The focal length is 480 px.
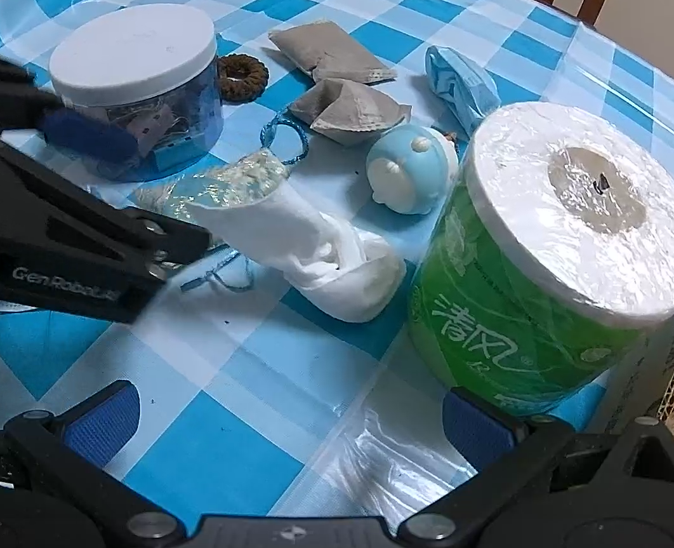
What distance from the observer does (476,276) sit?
0.491 ft

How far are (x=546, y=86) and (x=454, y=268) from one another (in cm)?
28.7

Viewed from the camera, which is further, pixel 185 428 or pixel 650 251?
pixel 185 428

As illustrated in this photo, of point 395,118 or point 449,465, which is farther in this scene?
point 395,118

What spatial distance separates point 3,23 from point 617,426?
1.789 feet

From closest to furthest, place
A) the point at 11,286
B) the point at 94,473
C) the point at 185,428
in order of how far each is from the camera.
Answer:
the point at 94,473
the point at 11,286
the point at 185,428

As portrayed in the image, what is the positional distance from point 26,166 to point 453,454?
0.189 metres

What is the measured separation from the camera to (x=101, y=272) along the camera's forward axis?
0.359 feet

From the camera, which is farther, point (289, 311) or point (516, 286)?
point (289, 311)

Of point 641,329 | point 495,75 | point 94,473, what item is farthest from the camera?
point 495,75

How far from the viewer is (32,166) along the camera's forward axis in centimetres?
11.1

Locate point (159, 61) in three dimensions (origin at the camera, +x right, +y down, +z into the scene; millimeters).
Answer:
(-87, -107, 208)

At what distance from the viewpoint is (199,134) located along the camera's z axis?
25.3 cm

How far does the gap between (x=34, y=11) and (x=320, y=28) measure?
29.7 cm

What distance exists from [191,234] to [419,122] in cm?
19.8

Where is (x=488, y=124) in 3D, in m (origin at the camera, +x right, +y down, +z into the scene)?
(0.053, -0.052, 0.154)

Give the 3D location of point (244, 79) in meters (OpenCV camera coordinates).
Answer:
(-0.061, -0.131, 0.295)

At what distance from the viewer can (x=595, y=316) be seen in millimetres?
122

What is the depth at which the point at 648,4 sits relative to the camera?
1.333 metres

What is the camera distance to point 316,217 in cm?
17.6

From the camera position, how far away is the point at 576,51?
1.343 ft

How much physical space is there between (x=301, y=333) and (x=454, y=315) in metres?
0.072

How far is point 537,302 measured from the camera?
132 mm
